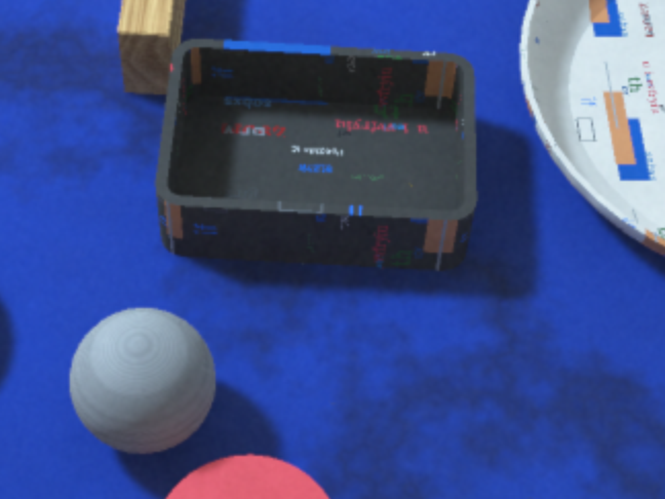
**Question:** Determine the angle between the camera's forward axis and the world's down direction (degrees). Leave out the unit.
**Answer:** 34

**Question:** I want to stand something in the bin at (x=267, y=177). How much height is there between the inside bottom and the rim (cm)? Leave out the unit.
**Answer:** 3.4

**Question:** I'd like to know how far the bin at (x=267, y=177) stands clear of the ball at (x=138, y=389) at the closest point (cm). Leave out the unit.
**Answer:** 5.0

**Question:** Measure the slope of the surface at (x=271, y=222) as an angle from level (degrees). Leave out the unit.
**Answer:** 90

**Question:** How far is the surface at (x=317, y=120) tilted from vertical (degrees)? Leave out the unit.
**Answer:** 90

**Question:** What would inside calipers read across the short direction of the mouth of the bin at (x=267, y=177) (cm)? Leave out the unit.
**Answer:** 8.3

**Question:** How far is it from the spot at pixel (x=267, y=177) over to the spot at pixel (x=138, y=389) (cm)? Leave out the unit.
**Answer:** 14.9

